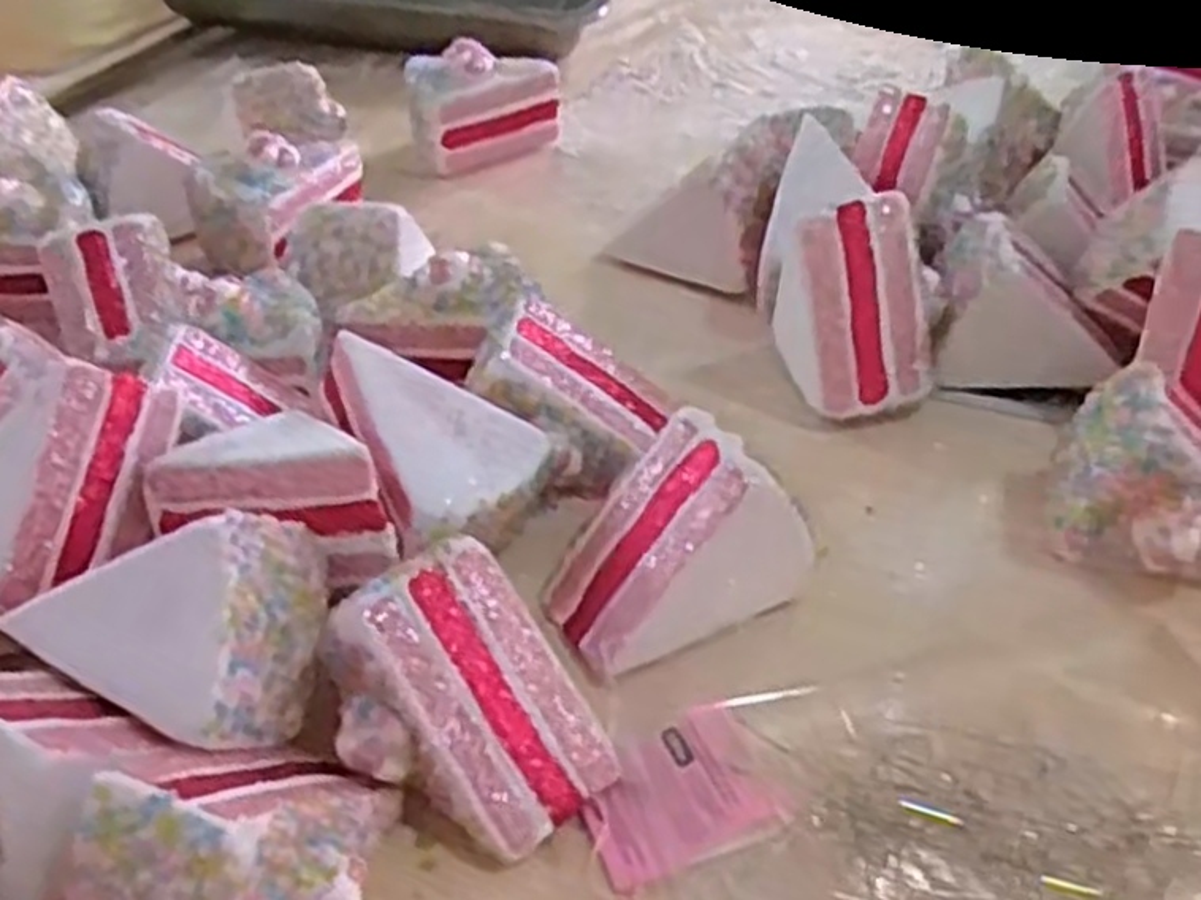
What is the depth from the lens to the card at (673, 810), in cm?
35.9
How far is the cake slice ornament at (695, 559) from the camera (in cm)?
40.9
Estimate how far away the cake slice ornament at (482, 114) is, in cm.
71.2
